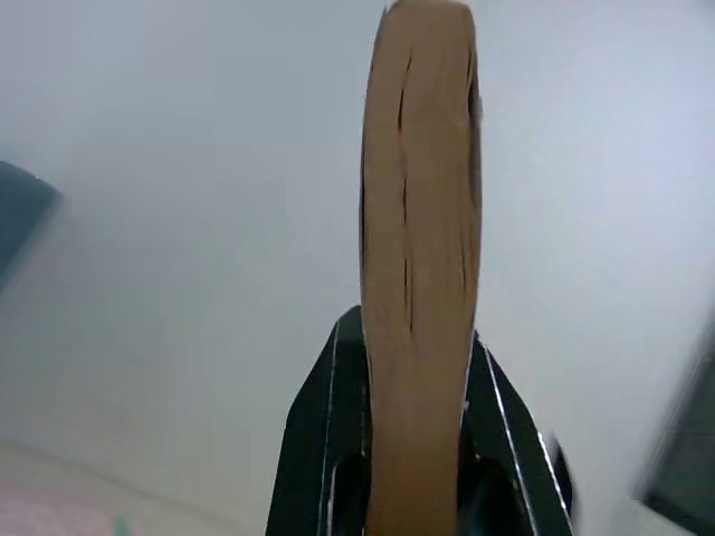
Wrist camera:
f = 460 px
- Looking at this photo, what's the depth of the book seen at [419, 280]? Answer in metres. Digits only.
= 0.065
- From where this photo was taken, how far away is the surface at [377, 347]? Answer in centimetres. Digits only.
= 6.7
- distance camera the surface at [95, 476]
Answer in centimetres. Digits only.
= 82.1
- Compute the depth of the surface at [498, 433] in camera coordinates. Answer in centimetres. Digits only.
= 6.3
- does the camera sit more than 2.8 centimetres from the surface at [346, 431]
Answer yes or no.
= Yes.
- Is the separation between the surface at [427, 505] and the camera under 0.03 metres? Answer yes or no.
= No.
